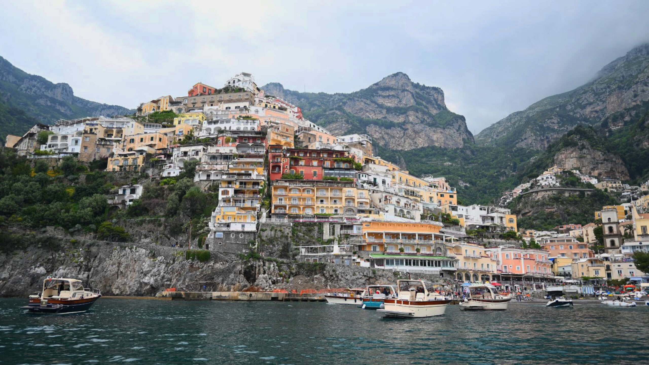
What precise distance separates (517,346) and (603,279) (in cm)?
6392

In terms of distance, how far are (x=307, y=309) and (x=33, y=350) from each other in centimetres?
2473

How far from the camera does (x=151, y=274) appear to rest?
5575 cm

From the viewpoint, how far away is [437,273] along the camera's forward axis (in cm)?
6194

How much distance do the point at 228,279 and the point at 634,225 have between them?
7116 cm

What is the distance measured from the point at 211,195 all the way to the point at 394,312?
40.4 metres

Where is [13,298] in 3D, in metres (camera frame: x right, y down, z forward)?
(-37.97, 14.20, 53.38)

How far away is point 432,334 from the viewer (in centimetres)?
2470

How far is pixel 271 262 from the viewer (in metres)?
55.5

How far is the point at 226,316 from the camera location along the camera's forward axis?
32.5m

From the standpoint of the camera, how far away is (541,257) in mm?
75500

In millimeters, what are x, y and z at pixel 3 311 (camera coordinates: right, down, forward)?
(-25535, 10249, 34875)

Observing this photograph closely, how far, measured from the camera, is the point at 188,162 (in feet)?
244

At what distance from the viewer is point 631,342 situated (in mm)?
21203

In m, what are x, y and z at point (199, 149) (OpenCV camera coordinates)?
(-22.57, -5.92, 79.00)

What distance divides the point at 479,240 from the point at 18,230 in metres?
73.6

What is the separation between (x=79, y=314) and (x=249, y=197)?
104 ft

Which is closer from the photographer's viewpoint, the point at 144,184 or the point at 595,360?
the point at 595,360

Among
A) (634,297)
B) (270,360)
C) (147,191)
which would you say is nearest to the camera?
(270,360)

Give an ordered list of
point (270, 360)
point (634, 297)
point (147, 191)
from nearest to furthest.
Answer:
point (270, 360) < point (634, 297) < point (147, 191)

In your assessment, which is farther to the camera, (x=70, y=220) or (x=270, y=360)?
(x=70, y=220)

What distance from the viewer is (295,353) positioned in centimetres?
1836

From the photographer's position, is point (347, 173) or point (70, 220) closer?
point (70, 220)
